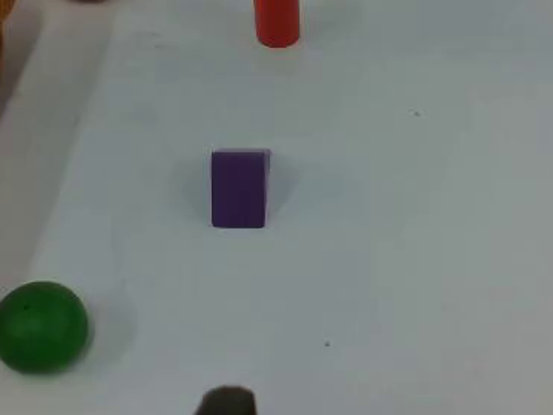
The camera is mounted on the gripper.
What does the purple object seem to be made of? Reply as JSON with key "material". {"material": "painted wood"}
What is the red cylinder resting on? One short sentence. The red cylinder is resting on a white surface.
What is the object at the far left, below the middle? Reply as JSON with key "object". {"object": "green ball"}
Which would the camera see as farther away: the spot at pixel (x=328, y=409) or the spot at (x=240, y=188)? The spot at (x=240, y=188)
